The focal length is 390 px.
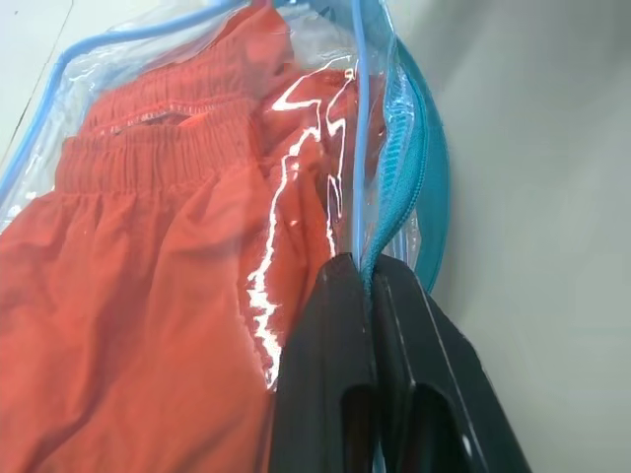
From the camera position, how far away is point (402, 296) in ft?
0.230

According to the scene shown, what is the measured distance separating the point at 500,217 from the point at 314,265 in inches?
3.45

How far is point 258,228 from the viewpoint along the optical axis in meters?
0.119

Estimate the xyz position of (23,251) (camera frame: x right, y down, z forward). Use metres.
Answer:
(-0.109, 0.005, 0.143)

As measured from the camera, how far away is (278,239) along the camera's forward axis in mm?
114

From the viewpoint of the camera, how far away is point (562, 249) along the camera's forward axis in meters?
0.141

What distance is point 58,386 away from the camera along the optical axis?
11.9cm

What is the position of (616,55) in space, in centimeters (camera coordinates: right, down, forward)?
(12.8, -7.8, 16.3)

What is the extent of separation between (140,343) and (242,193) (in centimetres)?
5.6

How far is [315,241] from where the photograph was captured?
11.3cm

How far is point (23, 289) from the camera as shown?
0.138 metres

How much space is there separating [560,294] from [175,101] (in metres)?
0.165

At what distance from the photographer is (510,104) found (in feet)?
0.566

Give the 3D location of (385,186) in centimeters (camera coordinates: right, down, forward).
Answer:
(1.7, -1.3, 9.5)

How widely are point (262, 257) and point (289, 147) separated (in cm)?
4.2

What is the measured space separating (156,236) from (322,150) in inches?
2.49

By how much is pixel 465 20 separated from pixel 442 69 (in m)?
0.034

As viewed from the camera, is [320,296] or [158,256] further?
[158,256]

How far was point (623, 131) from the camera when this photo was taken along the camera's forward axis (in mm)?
149

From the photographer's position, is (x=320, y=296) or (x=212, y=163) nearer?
(x=320, y=296)

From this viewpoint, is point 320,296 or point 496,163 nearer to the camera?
point 320,296
